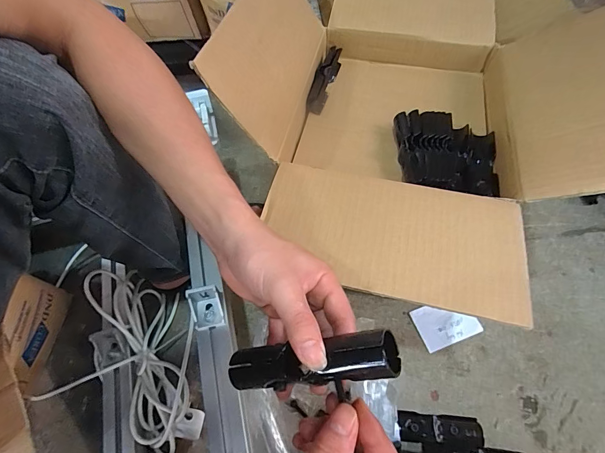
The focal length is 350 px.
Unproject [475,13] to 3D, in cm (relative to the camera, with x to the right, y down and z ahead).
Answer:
(29.6, -36.5, 58.7)

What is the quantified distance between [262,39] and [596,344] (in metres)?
0.663

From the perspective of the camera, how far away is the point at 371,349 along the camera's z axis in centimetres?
22.9

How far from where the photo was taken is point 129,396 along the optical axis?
0.510 metres

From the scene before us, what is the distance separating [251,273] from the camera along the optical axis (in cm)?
26.4

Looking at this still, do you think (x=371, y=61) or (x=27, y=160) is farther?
(x=371, y=61)

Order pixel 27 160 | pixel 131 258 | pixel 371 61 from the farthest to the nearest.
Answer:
pixel 371 61
pixel 131 258
pixel 27 160

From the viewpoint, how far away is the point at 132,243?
39.9 cm

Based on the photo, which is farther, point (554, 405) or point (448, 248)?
point (554, 405)

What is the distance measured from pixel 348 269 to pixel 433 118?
284 mm

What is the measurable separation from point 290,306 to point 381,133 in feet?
1.139

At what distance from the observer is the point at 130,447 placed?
47.7cm

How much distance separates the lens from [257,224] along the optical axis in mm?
288

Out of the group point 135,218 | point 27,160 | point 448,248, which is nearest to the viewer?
point 27,160

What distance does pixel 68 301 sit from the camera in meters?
0.620

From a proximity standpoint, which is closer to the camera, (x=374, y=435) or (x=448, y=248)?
(x=374, y=435)

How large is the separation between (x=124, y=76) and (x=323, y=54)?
0.384 meters

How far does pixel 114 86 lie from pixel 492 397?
2.020 ft

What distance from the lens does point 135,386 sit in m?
0.516

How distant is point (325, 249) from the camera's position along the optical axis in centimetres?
35.0

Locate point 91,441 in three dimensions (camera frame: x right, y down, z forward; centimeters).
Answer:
(-30.4, 30.7, 52.2)

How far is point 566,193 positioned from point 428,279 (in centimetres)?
17.5

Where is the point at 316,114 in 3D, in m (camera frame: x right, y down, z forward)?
(0.021, -0.174, 0.537)
